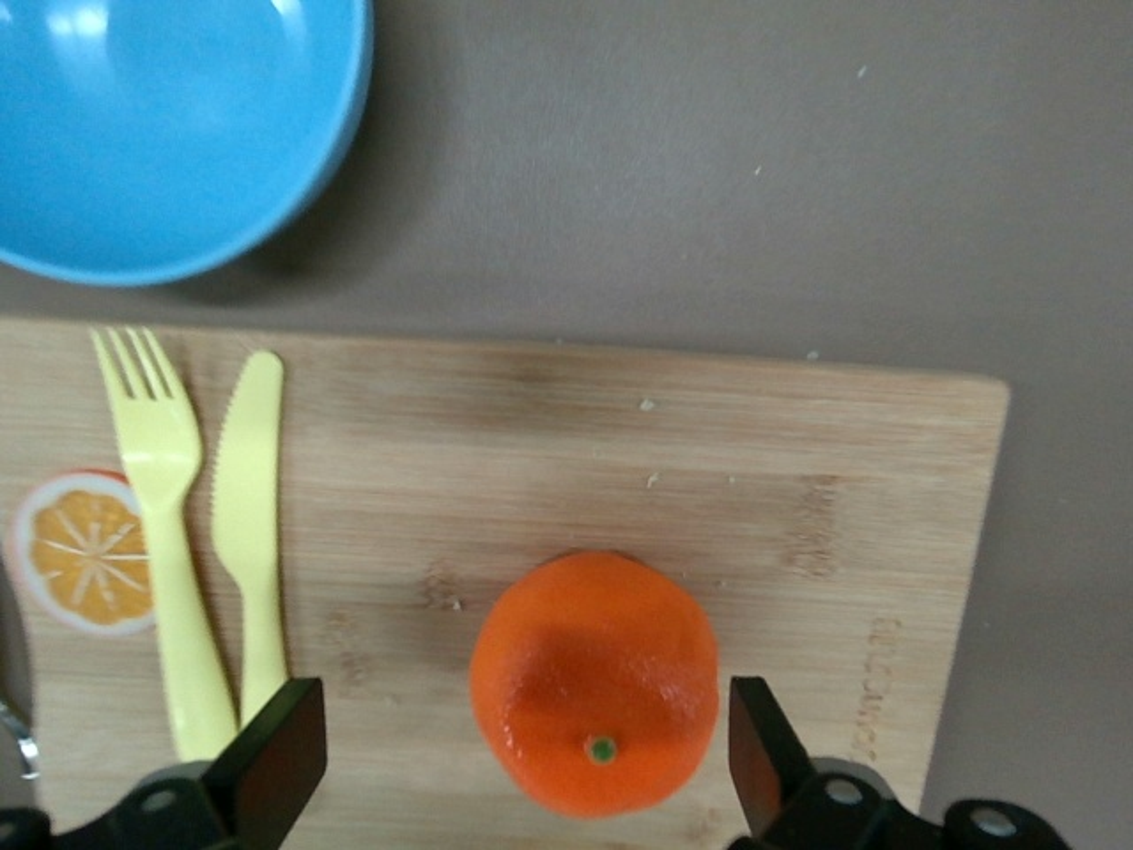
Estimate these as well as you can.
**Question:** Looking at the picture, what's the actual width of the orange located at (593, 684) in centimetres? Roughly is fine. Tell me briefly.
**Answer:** 7 cm

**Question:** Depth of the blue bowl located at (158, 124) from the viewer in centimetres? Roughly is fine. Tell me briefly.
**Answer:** Around 20 cm.

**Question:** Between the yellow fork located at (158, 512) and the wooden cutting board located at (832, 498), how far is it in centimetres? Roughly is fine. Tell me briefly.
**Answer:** Best guess: 22 cm.

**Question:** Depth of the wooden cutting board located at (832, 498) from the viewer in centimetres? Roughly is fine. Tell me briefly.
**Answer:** 22 cm from the camera.

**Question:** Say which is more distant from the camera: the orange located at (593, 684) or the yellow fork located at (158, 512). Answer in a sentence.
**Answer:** It would be the yellow fork.

